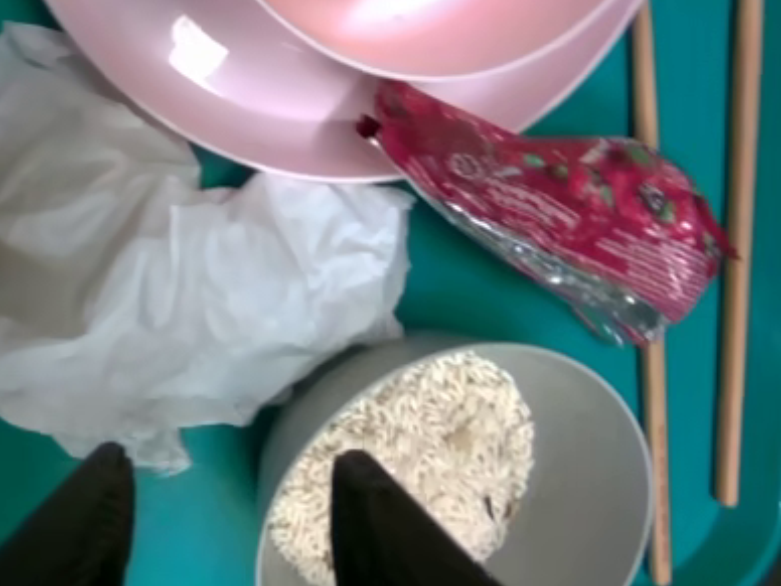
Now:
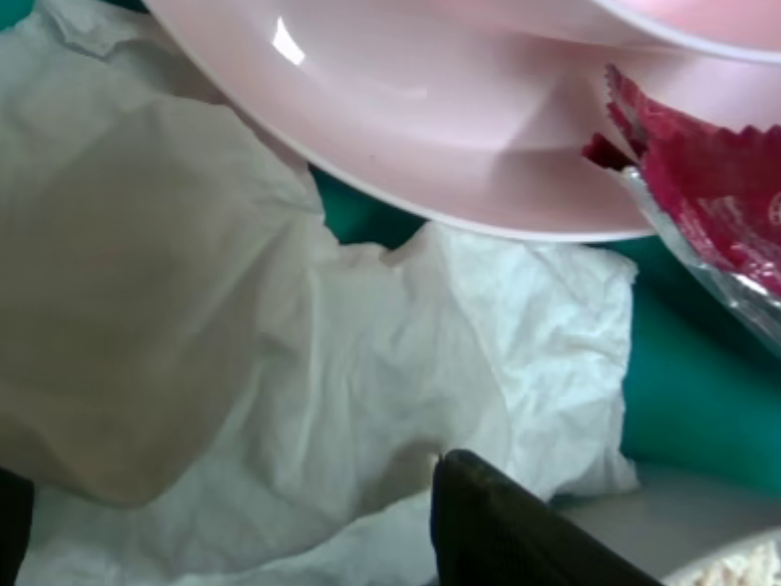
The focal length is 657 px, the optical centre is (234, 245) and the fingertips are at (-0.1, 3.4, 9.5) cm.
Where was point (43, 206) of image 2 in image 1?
[14, 165]
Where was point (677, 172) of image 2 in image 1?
[404, 140]
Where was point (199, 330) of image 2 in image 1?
[110, 239]
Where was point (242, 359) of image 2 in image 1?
[132, 254]
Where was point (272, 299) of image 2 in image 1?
[153, 221]
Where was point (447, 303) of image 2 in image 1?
[265, 223]
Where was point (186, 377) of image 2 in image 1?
[103, 266]
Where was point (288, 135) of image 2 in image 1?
[169, 120]
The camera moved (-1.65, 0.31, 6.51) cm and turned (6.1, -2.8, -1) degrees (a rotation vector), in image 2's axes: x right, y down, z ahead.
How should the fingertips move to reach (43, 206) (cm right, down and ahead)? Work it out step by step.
Match in image 1: (14, 165)
Lens distortion: small
Without the rotation = (14, 165) rotated by (-6.1, 2.8, 1) degrees = (51, 233)
Disparity in y = 233 − 206 = 27 px
Pixels from centre = 233 − 245 = -12 px
Depth = (focal length × move down − pixels from centre × move ahead) ÷ disparity = (657 × 0.31 − (-12) × 6.51) ÷ 27 = (203.67 − (-78.12)) ÷ 27 = 281.79 ÷ 27 = 10.4 cm
Right of the camera = (x − centre x) × depth ÷ focal length = (43 − 234) × 10.4 ÷ 657 = -3.0 cm
Down from the camera = (y − centre y) × depth ÷ focal length = (206 − 245) × 10.4 ÷ 657 = -0.6 cm
From the fingertips = (right, down, depth) − fingertips = (-3.0, -0.6, 10.4) − (-0.1, 3.4, 9.5) = (-2.9, -4.0, 0.9) cm
Would closing now pinch that exact spot? no
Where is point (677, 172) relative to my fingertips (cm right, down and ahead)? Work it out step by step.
Match in image 1: (404, 140)
Lens distortion: small
Without the rotation = (404, 140) rotated by (-6.1, 2.8, 1) degrees = (438, 213)
Disparity in x = 438 − 677 = -239 px
Pixels from centre = 438 − 234 = 204 px
Depth = (focal length × move right − pixels from centre × move ahead) ÷ disparity = (657 × (-1.65) − 204 × 6.51) ÷ (-239) = (-1084.05 − 1328.04) ÷ (-239) = -2412.09 ÷ (-239) = 10.1 cm
Right of the camera = (x − centre x) × depth ÷ focal length = (677 − 234) × 10.1 ÷ 657 = 6.8 cm
Down from the camera = (y − centre y) × depth ÷ focal length = (172 − 245) × 10.1 ÷ 657 = -1.1 cm
From the fingertips = (right, down, depth) − fingertips = (6.8, -1.1, 10.1) − (-0.1, 3.4, 9.5) = (6.9, -4.5, 0.6) cm
Would closing now pinch that exact spot? no
